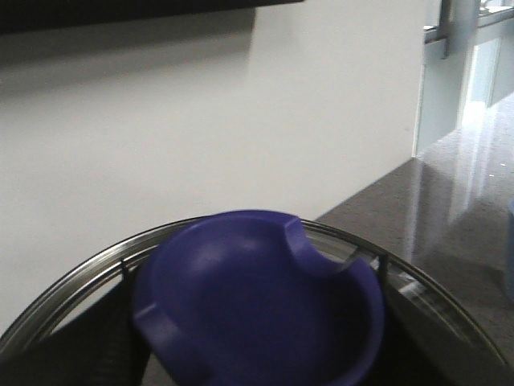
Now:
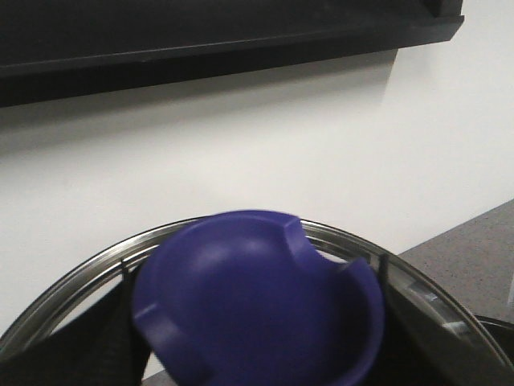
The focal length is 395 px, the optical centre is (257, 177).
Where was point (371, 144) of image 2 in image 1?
[241, 123]
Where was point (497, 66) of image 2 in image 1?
[364, 35]
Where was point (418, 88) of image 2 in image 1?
[285, 59]
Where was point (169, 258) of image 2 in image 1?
on the gripper
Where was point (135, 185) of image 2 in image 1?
out of view
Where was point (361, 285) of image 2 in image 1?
on the gripper
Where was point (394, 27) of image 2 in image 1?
out of view
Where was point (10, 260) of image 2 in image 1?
out of view
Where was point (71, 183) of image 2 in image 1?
out of view
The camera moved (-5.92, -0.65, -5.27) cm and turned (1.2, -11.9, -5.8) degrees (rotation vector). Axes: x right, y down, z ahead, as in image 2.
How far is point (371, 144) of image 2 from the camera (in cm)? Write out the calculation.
Match in image 1: (241, 123)
Lens distortion: small
With the camera's turn undone = (241, 123) rotated by (-1.2, 11.9, 5.8) degrees = (329, 134)
Disparity in x = 329 − 371 = -42 px
Pixels from centre = 329 − 257 = 72 px
Depth = (focal length × move right − pixels from centre × move ahead) / disparity = (395 × (-5.92) − 72 × (-5.27)) / (-42) = (-2338.4 − (-379.44)) / (-42) = -1958.96 / (-42) = 46.6 cm
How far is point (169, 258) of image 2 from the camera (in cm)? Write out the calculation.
Match in image 1: it moves with the camera, so can't triangulate
Depth by eye ≈ 10.5 cm
